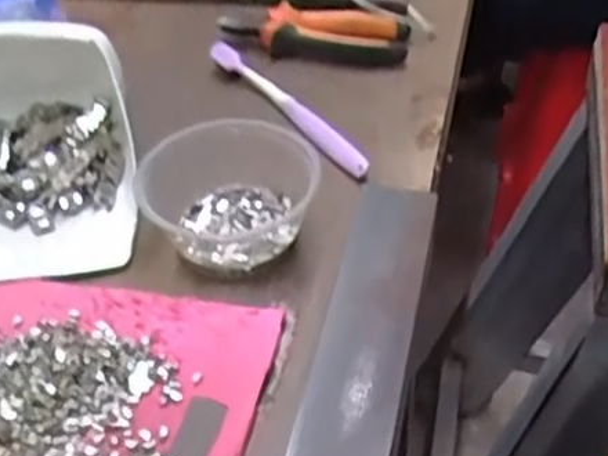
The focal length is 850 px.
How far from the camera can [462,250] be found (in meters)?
1.52

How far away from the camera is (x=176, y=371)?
17.32 inches

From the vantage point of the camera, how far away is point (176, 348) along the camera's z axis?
0.45 meters

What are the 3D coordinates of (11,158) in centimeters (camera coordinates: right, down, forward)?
(-19.1, -4.6, 55.4)

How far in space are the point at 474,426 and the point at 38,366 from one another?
89.5cm

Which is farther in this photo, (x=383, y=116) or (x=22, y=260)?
(x=383, y=116)

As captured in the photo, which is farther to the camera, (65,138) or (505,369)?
(505,369)

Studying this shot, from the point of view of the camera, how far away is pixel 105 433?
0.41 m

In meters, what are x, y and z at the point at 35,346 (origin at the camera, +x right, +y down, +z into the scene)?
(-0.142, 0.062, 0.447)

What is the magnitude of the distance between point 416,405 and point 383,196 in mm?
607

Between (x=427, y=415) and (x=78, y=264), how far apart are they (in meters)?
0.71

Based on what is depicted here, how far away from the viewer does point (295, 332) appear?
1.547ft

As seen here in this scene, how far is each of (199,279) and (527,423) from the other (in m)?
0.33

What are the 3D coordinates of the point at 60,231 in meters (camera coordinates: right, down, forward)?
(-0.152, 0.002, 0.528)

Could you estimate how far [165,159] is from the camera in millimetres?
525

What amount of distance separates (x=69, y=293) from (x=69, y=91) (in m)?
0.17

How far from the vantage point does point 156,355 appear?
0.45 metres

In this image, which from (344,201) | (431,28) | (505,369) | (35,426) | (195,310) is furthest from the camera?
(505,369)

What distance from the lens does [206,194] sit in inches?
21.13

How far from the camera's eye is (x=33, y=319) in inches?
18.73

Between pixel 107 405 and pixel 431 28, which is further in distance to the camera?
pixel 431 28

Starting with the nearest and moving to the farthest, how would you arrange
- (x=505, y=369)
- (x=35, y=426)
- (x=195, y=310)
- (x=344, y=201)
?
(x=35, y=426)
(x=195, y=310)
(x=344, y=201)
(x=505, y=369)

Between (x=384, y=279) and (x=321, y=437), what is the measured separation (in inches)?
4.38
